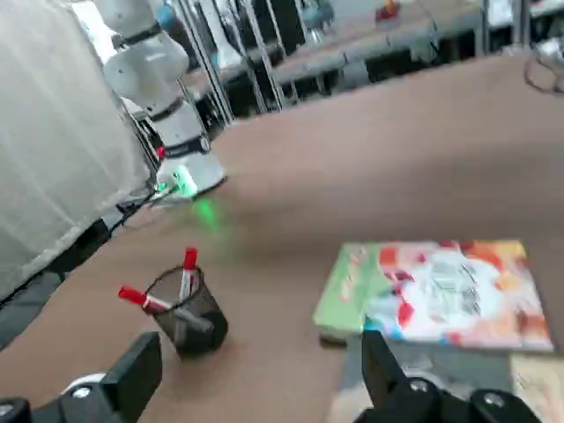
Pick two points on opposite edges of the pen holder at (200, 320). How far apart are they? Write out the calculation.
True size ≈ 12.3 cm
Edges: (166, 272), (205, 352)
Apparent size = √((205 - 166)² + (352 - 272)²) = 89 px
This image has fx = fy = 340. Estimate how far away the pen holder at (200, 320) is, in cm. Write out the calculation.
Depth = focal length × true size / apparent size = 340 × 12.3 / 89 = 47.0 cm
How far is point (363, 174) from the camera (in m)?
0.724
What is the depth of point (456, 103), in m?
0.861
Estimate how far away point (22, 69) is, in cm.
138.0
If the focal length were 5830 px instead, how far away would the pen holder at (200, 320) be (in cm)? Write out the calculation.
Depth = focal length × true size / apparent size = 5830 × 12.3 / 89 = 805.7 cm
